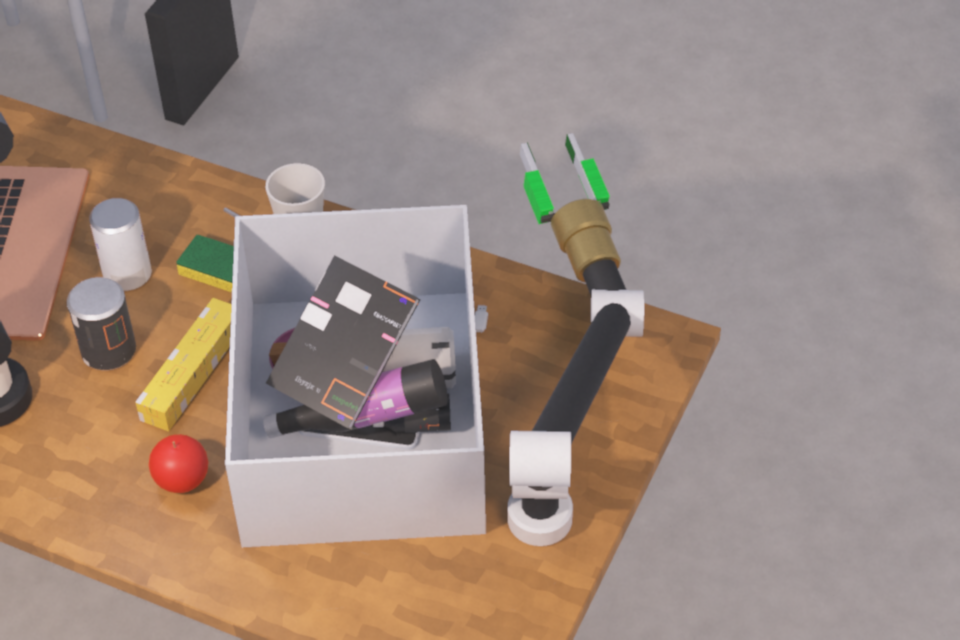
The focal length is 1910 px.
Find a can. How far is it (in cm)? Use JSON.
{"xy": [120, 243], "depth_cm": 255.2}
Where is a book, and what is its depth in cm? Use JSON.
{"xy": [343, 341], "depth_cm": 236.9}
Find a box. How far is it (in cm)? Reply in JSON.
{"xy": [187, 367], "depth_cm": 248.4}
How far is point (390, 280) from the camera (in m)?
2.58
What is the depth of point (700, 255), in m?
3.64
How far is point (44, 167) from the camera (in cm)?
277.1
